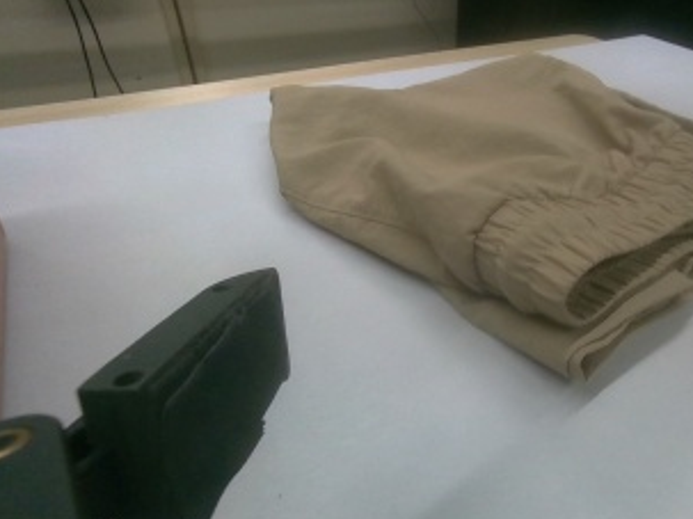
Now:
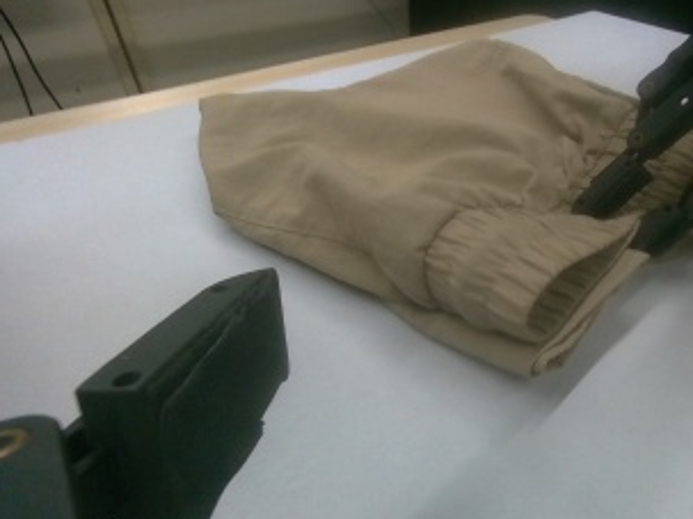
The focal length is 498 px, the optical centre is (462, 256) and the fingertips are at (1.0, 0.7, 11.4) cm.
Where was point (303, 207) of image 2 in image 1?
[367, 195]
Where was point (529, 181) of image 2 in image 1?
[578, 179]
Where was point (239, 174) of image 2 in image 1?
[308, 163]
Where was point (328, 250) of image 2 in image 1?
[388, 234]
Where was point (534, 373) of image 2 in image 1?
[570, 365]
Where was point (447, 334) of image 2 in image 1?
[492, 323]
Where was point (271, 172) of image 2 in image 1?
[339, 164]
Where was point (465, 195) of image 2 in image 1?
[515, 188]
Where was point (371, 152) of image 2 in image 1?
[428, 148]
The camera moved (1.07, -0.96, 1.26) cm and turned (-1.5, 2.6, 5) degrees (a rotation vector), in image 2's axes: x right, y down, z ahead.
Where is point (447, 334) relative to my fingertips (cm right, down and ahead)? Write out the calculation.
In image 1: (492, 323)
Lens distortion: small
Corrected for the turn = (492, 323) rotated by (1.5, -2.6, -5) degrees = (474, 308)
Disparity in x = 474 - 447 = 27 px
Pixels from centre = 474 - 462 = 12 px
Depth = (focal length * move right - pixels from centre * move ahead) / disparity = (498 * 1.07 - 12 * 1.26) / 27 = (532.86 - 15.12) / 27 = 517.74 / 27 = 19.2 cm
Right of the camera = (x - centre x) * depth / focal length = (447 - 462) * 19.2 / 498 = -0.6 cm
Down from the camera = (y - centre y) * depth / focal length = (334 - 256) * 19.2 / 498 = 3.0 cm
Offset = (right, down, depth) - fingertips = (-0.6, 3.0, 19.2) - (1.0, 0.7, 11.4) = (-1.6, 2.3, 7.8) cm
Would the fingertips close on that exact spot? no
